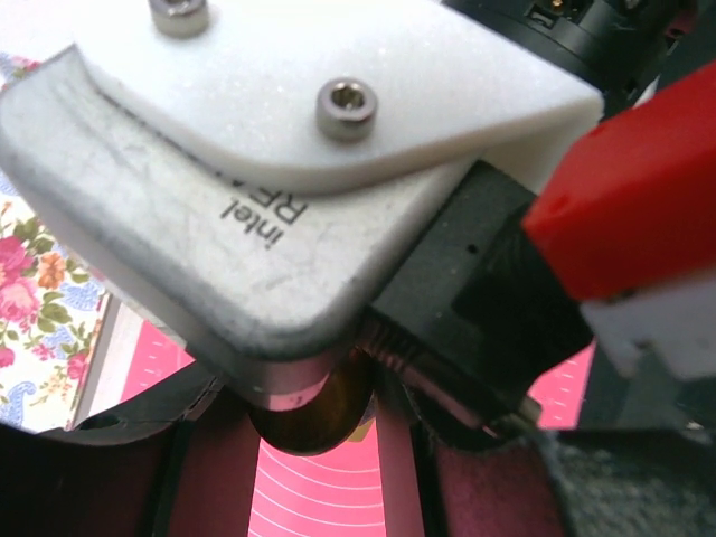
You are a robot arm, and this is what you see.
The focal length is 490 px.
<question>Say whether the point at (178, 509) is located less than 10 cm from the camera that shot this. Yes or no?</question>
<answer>Yes.</answer>
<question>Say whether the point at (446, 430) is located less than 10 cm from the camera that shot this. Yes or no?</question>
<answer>Yes.</answer>
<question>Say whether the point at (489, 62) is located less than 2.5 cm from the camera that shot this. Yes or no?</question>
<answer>No.</answer>
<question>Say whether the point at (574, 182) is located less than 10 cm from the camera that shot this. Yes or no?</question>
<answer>Yes.</answer>
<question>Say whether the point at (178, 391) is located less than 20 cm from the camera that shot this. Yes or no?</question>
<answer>Yes.</answer>
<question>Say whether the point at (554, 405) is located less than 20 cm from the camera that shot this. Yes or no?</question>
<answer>No.</answer>
